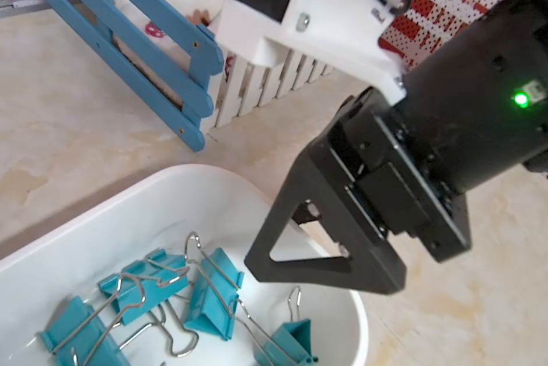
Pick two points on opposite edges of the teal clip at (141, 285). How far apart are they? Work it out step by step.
Real span ≈ 5.5 cm
Endpoints: (114, 303), (184, 260)
Span in pixels = √((184 − 114)² + (303 − 260)²) = 82 px
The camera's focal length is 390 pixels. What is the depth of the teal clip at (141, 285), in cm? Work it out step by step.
Distance from the camera = focal length × real span ÷ span in pixels = 390 × 5.5 ÷ 82 = 26.2 cm
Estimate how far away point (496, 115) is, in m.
0.147
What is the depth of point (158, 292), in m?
0.262
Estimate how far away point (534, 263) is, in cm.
39.9
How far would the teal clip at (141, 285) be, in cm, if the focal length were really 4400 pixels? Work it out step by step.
Distance from the camera = focal length × real span ÷ span in pixels = 4400 × 5.5 ÷ 82 = 295.1 cm
